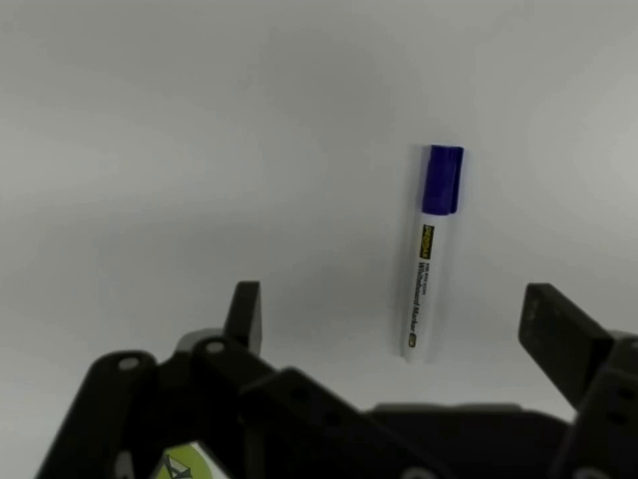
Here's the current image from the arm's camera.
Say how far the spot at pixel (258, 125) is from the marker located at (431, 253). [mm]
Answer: 123 millimetres
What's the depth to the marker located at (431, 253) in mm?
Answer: 283 millimetres
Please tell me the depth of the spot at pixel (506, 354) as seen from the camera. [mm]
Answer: 311 millimetres
